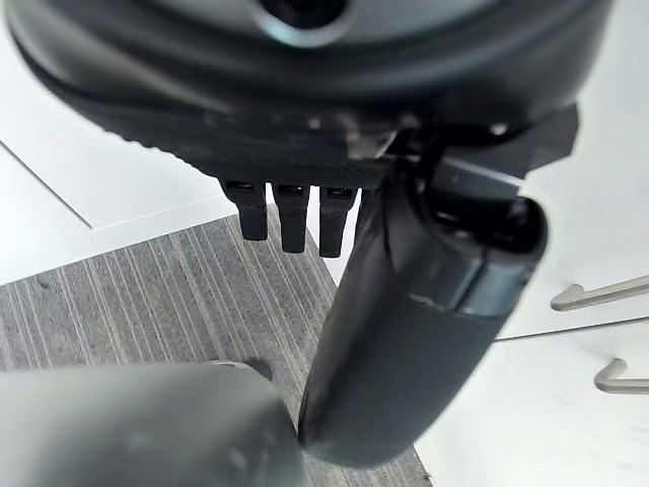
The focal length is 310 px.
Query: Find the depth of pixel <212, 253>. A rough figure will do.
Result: 24in
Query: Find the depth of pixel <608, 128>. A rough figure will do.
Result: 7in
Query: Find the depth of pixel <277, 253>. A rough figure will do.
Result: 25in
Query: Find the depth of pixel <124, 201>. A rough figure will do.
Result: 20in
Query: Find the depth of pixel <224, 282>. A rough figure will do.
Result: 23in
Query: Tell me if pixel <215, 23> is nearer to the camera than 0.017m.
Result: no
